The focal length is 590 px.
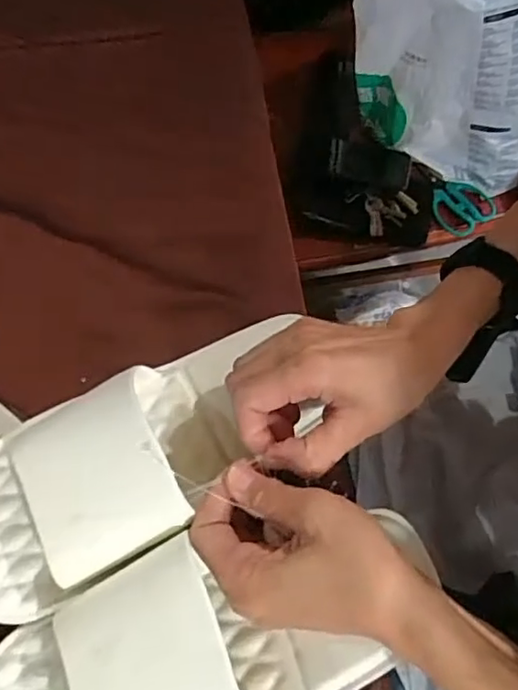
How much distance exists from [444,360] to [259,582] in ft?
0.51

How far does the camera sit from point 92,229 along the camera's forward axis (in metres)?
0.44

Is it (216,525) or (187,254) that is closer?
(216,525)

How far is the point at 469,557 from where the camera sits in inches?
18.76

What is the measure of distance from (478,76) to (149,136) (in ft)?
1.48

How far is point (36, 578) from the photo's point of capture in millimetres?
346

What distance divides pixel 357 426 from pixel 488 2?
54.0 cm

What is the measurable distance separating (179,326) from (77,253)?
9.1 centimetres

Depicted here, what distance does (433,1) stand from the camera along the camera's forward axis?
2.030 feet

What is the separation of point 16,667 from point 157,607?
86mm

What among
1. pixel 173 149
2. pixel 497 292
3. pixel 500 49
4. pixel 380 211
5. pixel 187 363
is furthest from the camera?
pixel 380 211

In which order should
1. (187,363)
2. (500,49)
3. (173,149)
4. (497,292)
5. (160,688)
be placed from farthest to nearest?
(500,49), (173,149), (187,363), (497,292), (160,688)

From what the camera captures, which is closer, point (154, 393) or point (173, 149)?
point (154, 393)

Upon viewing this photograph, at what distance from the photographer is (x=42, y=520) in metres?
0.33

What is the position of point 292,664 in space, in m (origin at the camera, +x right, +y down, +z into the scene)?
(0.019, 0.164, 0.330)

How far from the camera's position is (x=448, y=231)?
82.0 cm

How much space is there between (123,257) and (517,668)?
13.18 inches

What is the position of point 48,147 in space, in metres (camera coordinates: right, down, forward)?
(-0.161, -0.154, 0.469)

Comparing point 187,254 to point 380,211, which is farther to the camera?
point 380,211

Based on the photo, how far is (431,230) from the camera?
82.5cm

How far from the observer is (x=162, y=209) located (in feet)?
1.46

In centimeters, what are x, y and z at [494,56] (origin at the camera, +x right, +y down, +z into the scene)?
(28.3, -34.8, 65.4)

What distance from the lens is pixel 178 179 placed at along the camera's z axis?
0.46m
